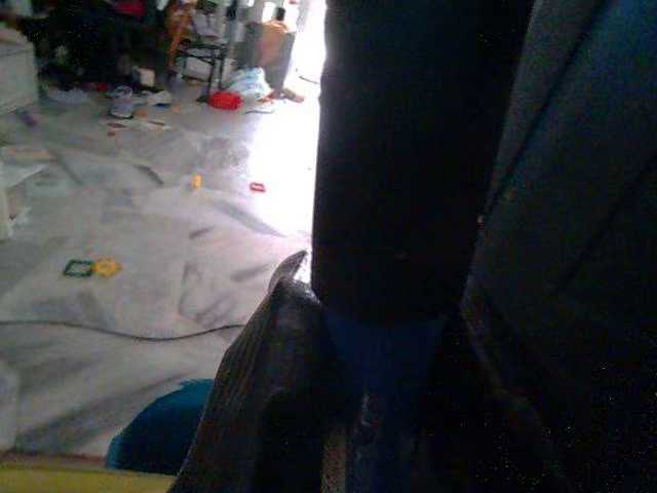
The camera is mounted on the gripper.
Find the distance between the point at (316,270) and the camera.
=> Looks like 66 mm.
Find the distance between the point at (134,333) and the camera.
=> Looks like 1073 mm.
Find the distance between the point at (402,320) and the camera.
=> Looks like 62 mm.
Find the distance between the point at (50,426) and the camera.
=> Looks like 842 mm.
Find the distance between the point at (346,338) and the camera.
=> Looks like 65 mm.
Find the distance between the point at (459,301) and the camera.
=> Looks like 67 mm.
